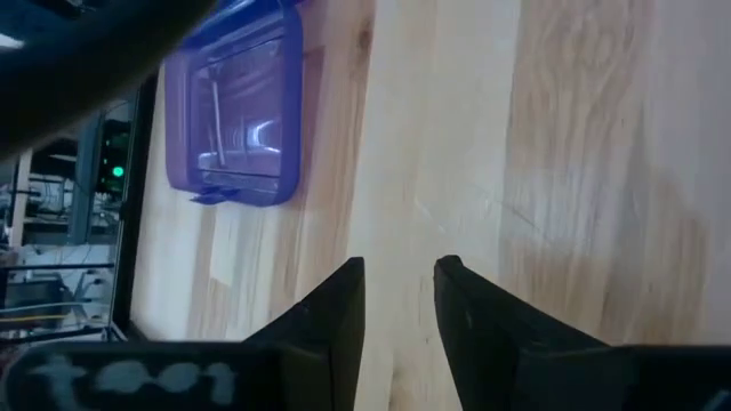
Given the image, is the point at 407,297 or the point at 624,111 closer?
the point at 624,111

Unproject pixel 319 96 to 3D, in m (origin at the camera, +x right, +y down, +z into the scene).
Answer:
(-0.032, -0.075, 0.247)

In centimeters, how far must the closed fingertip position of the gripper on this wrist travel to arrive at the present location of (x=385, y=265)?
8.7

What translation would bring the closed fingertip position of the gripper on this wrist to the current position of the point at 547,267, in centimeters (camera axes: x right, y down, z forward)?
(5.9, 0.3, 3.1)

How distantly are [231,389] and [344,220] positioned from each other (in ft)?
0.606

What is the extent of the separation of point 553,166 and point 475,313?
92 millimetres

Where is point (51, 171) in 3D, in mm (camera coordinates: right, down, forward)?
(-2214, -262, 2563)

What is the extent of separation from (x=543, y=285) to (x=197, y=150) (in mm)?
344

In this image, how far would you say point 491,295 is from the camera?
7.9cm

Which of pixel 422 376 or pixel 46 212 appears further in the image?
pixel 46 212

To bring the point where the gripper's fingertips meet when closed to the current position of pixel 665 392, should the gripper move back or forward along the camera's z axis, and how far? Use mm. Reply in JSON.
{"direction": "back", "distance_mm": 72}

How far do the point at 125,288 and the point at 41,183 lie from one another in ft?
9.269

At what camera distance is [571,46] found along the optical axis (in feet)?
0.463

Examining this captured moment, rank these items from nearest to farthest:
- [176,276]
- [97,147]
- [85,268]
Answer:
[176,276], [97,147], [85,268]

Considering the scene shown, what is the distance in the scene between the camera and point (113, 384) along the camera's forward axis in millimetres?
36

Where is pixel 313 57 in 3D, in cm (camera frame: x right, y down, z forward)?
(-3.7, -10.5, 25.4)

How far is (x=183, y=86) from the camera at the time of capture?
0.369m

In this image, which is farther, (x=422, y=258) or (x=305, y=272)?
(x=305, y=272)

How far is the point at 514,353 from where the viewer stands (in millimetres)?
60

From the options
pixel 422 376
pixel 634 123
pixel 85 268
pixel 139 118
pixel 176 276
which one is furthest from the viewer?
pixel 85 268

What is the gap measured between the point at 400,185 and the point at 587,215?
8.8cm

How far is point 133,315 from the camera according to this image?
483 millimetres

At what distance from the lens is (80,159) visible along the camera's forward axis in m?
2.402

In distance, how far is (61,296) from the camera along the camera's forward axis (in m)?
3.021

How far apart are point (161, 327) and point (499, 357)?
1.444ft

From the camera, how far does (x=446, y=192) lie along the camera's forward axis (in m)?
0.175

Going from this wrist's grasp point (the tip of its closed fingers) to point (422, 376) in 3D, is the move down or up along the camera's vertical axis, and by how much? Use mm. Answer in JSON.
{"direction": "down", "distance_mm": 60}
